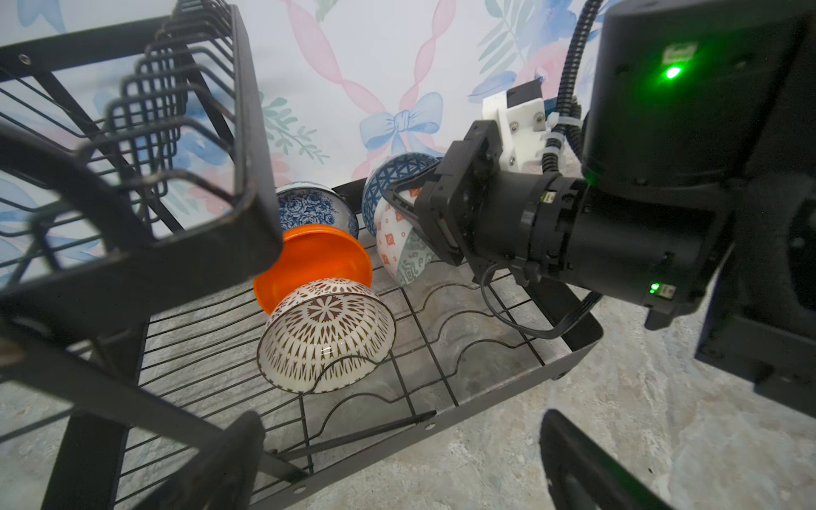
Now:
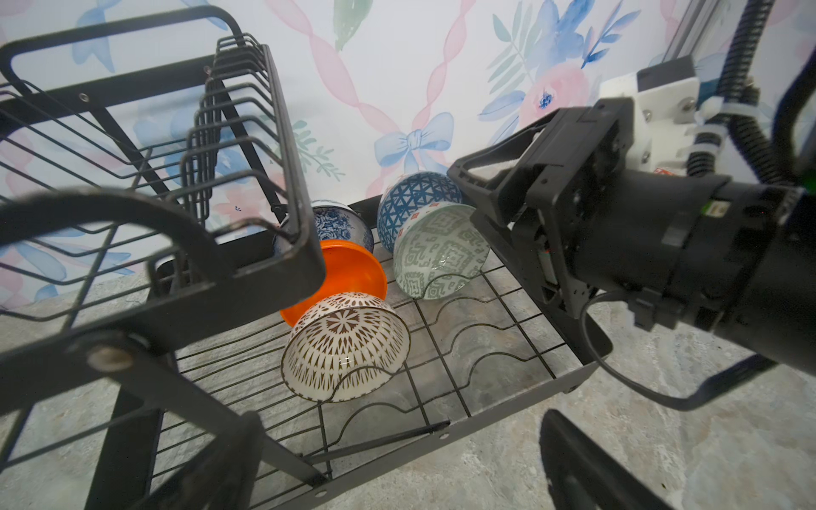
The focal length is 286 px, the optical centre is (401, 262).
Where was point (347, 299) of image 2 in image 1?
[328, 285]
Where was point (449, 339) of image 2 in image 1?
[436, 327]
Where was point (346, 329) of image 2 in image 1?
[328, 317]
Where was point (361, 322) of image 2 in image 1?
[345, 310]
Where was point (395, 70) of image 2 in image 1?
[381, 45]
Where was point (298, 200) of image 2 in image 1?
[246, 157]
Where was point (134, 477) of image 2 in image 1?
[100, 476]
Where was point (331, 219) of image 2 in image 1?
[314, 203]
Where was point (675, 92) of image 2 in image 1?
moved
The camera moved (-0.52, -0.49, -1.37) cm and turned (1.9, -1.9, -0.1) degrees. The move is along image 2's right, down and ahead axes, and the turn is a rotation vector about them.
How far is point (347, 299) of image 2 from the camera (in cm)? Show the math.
Same point in image 1: (328, 285)
Lens distortion: small
Without the rotation = (328, 285) rotated by (-1.9, 1.9, 0.1) degrees = (338, 294)
Parallax in x = 338 − 347 = -9 px, too small to triangulate
Estimated depth ≈ 23.4 cm
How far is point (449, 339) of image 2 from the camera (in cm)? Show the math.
Same point in image 1: (436, 327)
Lens distortion: small
Without the rotation = (436, 327) rotated by (-1.9, 1.9, 0.1) degrees = (446, 337)
Parallax in x = 446 − 449 = -3 px, too small to triangulate
Estimated depth ≈ 33.0 cm
